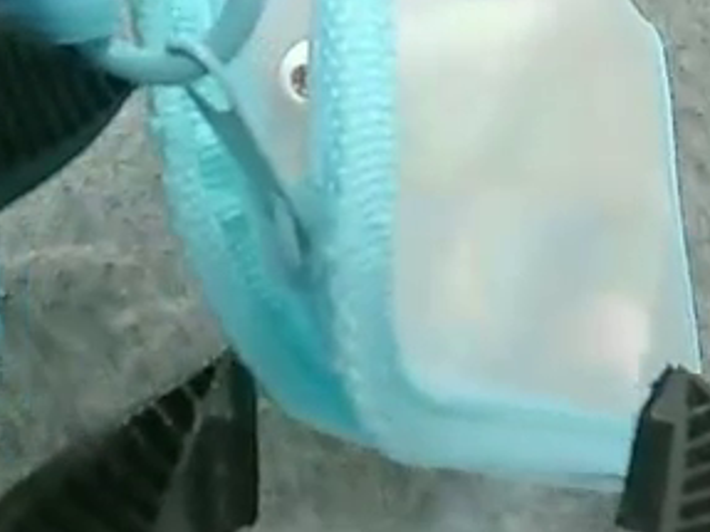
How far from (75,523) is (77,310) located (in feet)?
0.430

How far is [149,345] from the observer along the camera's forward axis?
232 millimetres

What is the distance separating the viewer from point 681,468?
109 mm

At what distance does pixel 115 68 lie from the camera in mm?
120

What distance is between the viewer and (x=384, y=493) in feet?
0.801

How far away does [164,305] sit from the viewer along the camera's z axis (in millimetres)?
235

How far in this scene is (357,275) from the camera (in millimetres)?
120

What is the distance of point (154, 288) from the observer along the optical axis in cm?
23.5

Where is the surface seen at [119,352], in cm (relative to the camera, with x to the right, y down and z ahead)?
(-4.8, 1.7, 22.9)

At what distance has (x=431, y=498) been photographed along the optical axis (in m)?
0.248

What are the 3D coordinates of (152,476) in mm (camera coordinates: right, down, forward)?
(-20, 20, 110)

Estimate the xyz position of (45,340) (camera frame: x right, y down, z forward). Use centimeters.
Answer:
(-6.2, 1.5, 22.6)

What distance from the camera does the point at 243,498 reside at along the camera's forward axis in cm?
13.0

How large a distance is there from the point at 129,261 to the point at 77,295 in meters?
0.013
